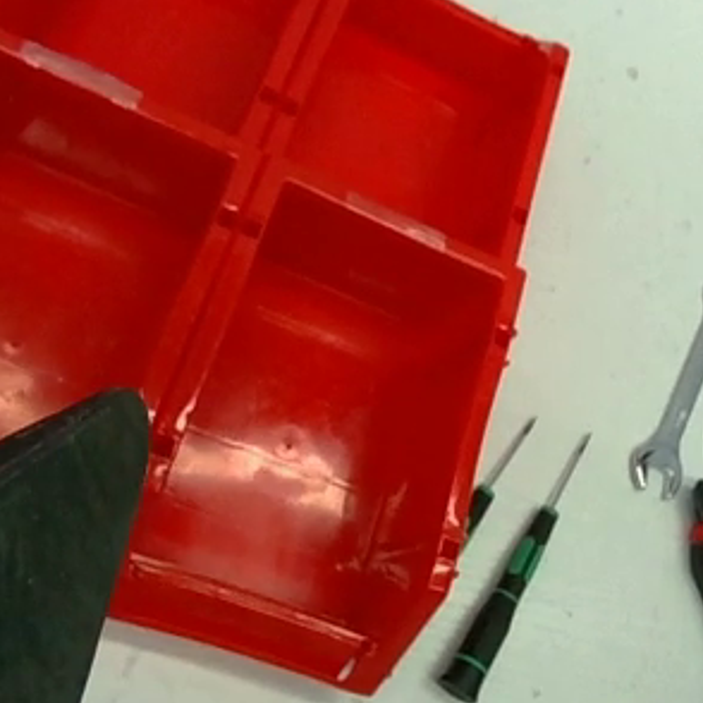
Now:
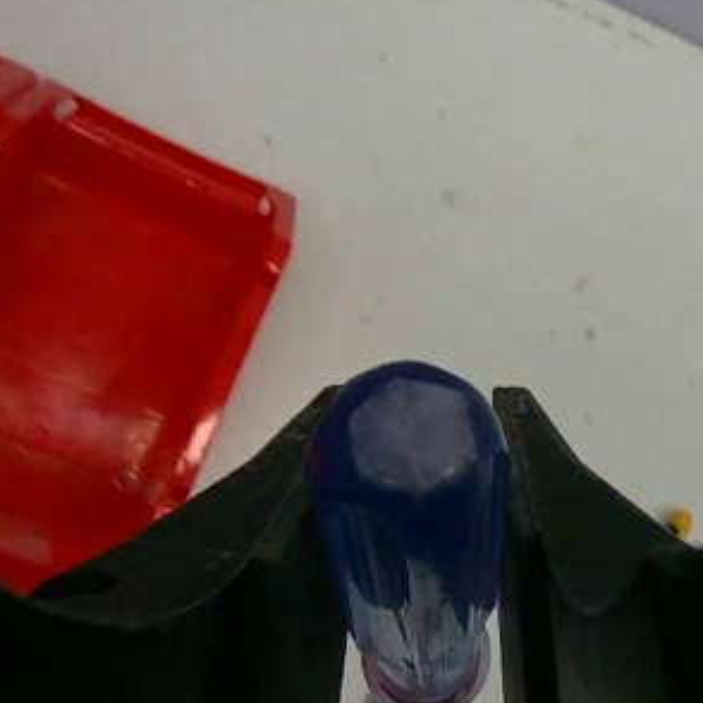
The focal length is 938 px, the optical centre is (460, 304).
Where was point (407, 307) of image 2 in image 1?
[616, 152]
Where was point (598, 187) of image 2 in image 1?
out of view
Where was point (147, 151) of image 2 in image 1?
out of view
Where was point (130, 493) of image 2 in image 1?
hidden
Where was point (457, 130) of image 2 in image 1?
[632, 24]
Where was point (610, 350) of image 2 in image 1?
out of view
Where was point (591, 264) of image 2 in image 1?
out of view
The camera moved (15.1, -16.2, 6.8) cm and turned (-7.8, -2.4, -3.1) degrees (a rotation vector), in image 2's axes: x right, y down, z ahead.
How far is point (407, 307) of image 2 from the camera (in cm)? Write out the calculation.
In image 1: (616, 152)
Lens distortion: small
With the camera's turn undone = (616, 152) rotated by (7.8, 2.4, 3.1) degrees = (674, 26)
Parallax in y = 26 - 307 = -281 px
Pixels from centre = 26 - 304 = -278 px
Depth = (focal length × move down - pixels from centre × move ahead) / parallax = (938 × (-16.2) - (-278) × 6.8) / (-281) = (-15195.6 - (-1890.4)) / (-281) = -13305.2 / (-281) = 47.3 cm
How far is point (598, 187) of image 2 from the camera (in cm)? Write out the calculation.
In image 1: out of view, so can't triangulate
Estimated depth ≈ 53.5 cm
